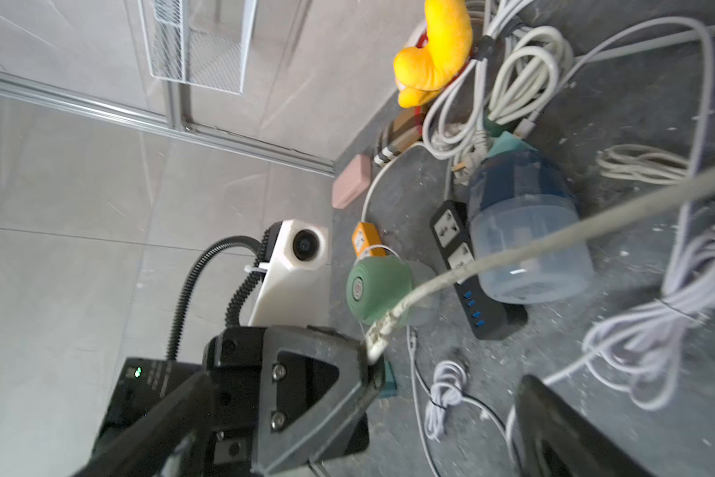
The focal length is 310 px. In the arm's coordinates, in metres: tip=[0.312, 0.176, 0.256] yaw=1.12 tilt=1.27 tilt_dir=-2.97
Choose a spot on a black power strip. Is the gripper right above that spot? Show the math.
Black power strip: pixel (494, 319)
Going straight down, the gripper lands at: (698, 378)
Error right in the image ≈ -0.128 m
Error up in the image ≈ 0.044 m
Image right, in the arm's axes = (cos(yaw), sin(yaw)) = (cos(1.12), sin(1.12)) = (0.436, 0.900)
Image up, in the arm's axes = (-sin(yaw), cos(yaw)) = (-0.900, 0.436)
Move = error right * image right + error up * image up = -0.128 * (0.436, 0.900) + 0.044 * (-0.900, 0.436) = (-0.095, -0.096) m
Target = tip + move = (0.312, 0.176) + (-0.095, -0.096) = (0.217, 0.080) m
Distance to move = sqrt((-0.095)^2 + (-0.096)^2) = 0.135 m
Lined up (within 0.02 m)? 0.135 >= 0.02, so no
